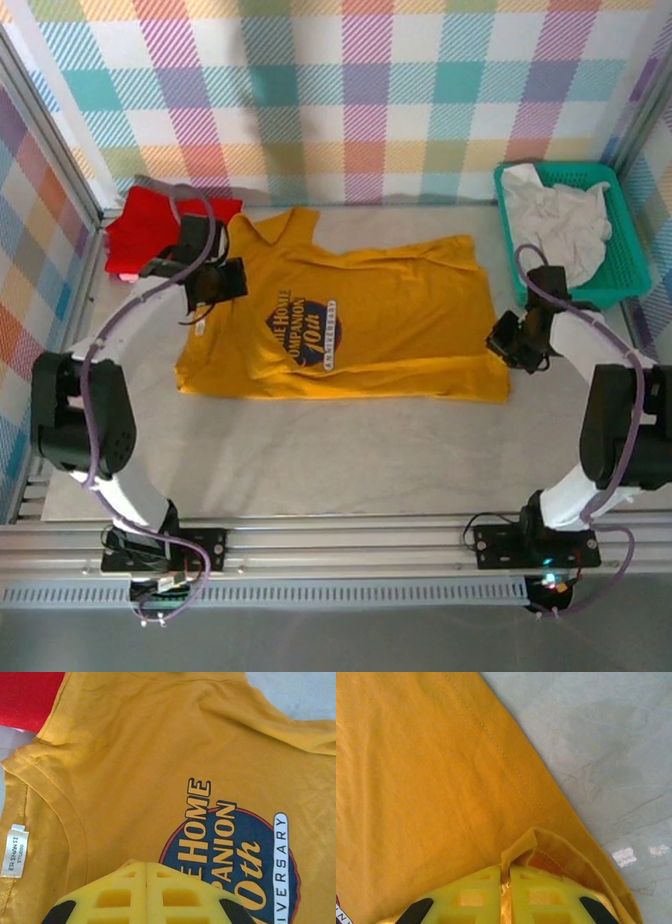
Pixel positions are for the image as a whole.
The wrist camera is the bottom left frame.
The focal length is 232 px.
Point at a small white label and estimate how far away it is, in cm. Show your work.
Pixel: (14, 850)
Opposite edges: (11, 877), (20, 824)
Span in pixels = √((20 − 11)² + (877 − 824)²) = 54 px
Actual span ≈ 4.5 cm
Depth = focal length × actual span ÷ span in pixels = 232 × 4.5 ÷ 54 = 19.3 cm
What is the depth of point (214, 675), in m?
0.268
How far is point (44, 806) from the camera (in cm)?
20.9
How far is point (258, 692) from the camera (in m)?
0.272
